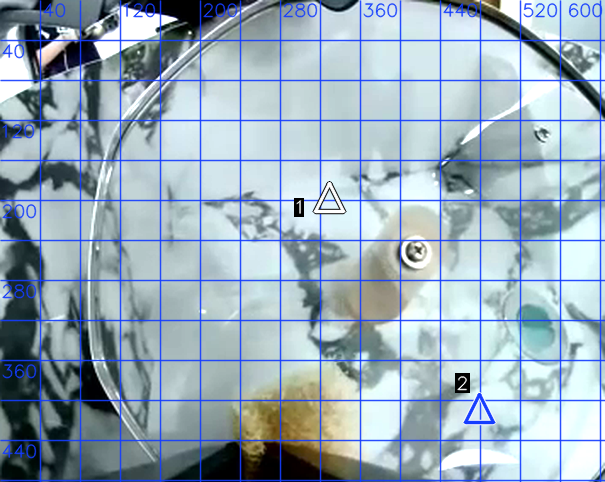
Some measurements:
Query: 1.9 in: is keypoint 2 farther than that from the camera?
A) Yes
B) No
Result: A)
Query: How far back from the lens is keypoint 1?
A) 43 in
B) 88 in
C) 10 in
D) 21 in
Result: C)
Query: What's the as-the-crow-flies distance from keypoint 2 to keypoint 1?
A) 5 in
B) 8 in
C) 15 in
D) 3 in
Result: B)
